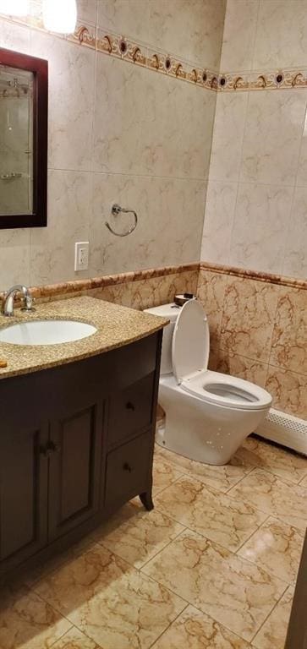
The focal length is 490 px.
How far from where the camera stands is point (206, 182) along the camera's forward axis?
2.72 metres

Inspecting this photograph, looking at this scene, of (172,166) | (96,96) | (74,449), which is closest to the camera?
(74,449)

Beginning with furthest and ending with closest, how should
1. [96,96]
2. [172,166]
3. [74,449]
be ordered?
[172,166], [96,96], [74,449]

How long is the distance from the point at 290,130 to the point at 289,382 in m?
1.29

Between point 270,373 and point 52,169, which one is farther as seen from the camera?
point 270,373

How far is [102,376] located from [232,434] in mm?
972

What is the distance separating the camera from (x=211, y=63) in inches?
98.7

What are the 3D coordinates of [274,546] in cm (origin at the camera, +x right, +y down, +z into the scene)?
(48, 89, 194)

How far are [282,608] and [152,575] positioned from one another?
1.50 ft

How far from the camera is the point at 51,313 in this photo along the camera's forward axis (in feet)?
5.95

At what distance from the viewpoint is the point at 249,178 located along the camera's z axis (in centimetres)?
257

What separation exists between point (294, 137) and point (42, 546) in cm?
210

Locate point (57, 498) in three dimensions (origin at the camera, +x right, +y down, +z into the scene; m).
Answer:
(-0.31, 0.57, 1.59)

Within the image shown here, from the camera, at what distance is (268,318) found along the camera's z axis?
2.65 metres

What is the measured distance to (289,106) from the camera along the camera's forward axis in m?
2.36

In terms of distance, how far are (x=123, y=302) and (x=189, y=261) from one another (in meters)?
0.59

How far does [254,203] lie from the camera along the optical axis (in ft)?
8.46

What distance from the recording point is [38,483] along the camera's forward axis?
150cm

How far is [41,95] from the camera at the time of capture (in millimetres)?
1708

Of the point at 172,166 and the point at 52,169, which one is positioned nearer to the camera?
the point at 52,169

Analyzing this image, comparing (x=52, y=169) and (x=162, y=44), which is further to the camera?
(x=162, y=44)

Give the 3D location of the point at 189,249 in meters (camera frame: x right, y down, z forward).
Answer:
(0.20, -0.42, 2.73)

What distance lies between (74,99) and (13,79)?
27 cm
